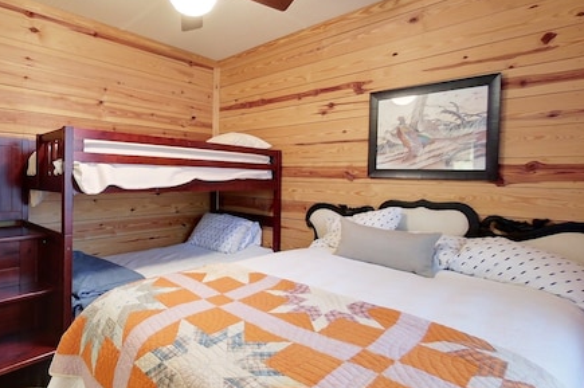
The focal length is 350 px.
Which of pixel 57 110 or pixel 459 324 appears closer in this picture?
pixel 459 324

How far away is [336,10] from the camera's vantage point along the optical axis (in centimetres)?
259

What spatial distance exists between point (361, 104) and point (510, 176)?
1.03 meters

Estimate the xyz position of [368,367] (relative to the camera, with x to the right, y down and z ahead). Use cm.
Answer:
(19, 45, 97)

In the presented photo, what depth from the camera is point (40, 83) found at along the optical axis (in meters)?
2.28

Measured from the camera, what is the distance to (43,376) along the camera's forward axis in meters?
1.86

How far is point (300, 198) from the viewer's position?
117 inches

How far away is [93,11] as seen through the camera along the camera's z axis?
94.1 inches

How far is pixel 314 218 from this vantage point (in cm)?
284

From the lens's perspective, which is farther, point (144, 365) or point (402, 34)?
point (402, 34)

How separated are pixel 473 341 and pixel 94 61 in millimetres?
2977

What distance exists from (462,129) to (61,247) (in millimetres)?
2390

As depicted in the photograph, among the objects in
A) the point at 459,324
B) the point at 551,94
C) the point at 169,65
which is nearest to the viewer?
the point at 459,324

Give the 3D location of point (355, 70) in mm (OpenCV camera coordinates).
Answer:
(445, -924, 2633)

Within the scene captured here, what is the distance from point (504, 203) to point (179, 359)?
1.93m

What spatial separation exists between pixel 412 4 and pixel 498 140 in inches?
41.0

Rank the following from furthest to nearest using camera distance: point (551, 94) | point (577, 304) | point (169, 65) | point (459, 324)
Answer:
point (169, 65) → point (551, 94) → point (577, 304) → point (459, 324)

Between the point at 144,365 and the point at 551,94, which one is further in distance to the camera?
the point at 551,94

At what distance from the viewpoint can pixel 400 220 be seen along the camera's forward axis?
238 cm

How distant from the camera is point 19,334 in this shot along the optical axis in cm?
185

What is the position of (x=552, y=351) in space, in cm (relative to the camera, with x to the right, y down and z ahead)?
(75, 46, 116)

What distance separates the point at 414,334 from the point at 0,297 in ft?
6.40

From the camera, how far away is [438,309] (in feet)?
4.64
